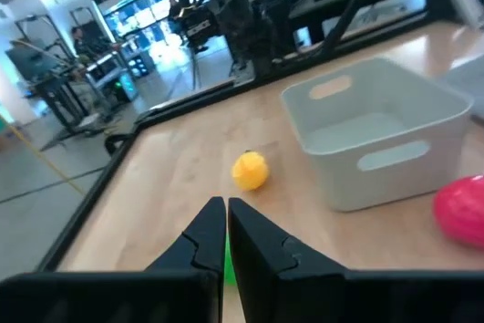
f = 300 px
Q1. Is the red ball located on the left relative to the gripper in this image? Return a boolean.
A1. False

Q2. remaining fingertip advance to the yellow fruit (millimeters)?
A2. 250 mm.

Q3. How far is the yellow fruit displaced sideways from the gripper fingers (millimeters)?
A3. Right by 52 mm.

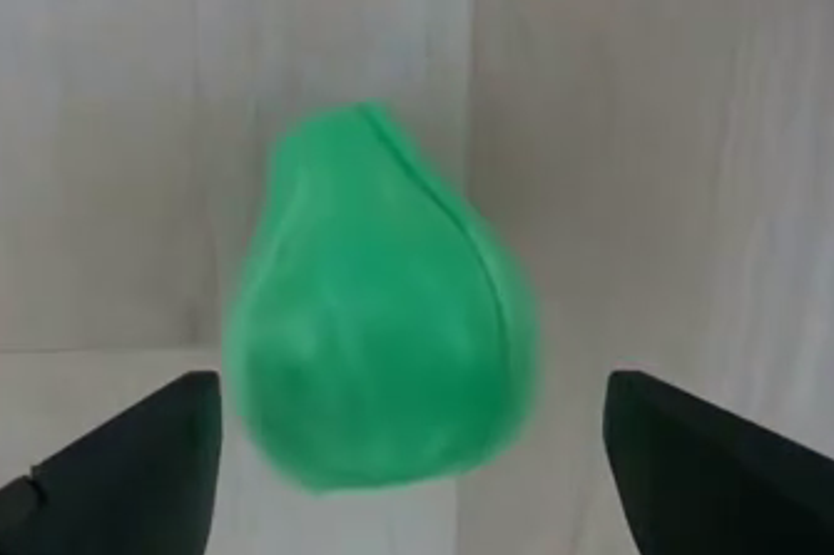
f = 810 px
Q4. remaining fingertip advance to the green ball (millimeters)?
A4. 6 mm.

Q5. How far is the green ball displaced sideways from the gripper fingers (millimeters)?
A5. Left by 6 mm.

